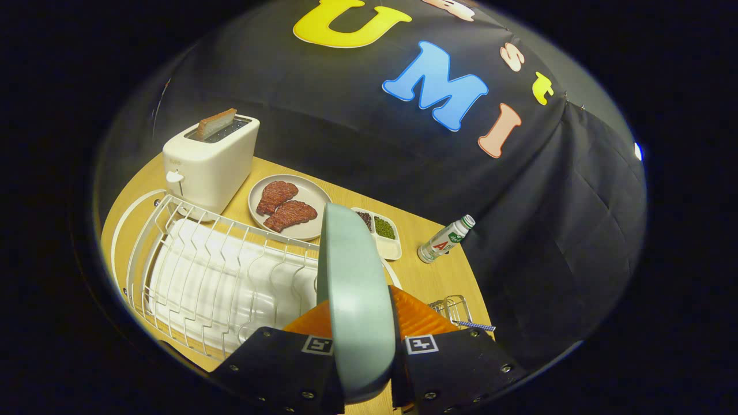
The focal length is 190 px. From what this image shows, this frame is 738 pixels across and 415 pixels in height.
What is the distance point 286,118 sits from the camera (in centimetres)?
47.1

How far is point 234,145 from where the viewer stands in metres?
0.23

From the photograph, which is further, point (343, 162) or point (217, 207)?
point (343, 162)

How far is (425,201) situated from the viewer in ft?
2.79

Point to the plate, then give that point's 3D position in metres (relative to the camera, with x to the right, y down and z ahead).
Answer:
[354, 300], at (-0.008, 0.041, 0.072)

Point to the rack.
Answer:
[214, 271]

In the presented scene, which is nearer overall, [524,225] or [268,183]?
[268,183]

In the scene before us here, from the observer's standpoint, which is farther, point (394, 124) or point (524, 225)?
point (524, 225)

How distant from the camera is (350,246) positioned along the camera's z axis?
9.4 centimetres

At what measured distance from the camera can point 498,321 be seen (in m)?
0.64

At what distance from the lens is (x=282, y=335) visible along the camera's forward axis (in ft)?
0.20

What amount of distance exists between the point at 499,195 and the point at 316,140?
3.182 ft

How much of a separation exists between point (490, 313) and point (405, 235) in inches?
29.66

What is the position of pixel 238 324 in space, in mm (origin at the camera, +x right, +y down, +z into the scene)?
(-194, 182, 171)

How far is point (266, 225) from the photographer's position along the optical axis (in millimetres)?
304

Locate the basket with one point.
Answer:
[452,308]

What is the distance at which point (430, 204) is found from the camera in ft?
2.87

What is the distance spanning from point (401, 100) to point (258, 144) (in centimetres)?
50.4

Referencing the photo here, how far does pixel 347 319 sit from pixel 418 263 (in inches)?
18.14

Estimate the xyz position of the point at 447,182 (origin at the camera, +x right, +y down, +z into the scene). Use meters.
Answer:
(0.333, -0.168, 0.796)
